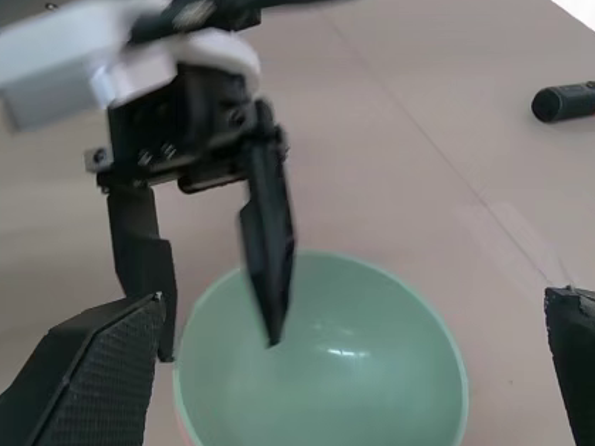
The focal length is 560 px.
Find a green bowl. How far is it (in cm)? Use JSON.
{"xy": [331, 426], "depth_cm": 29.2}
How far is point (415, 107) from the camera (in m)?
0.54
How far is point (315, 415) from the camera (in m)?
0.30
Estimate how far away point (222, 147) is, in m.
0.21
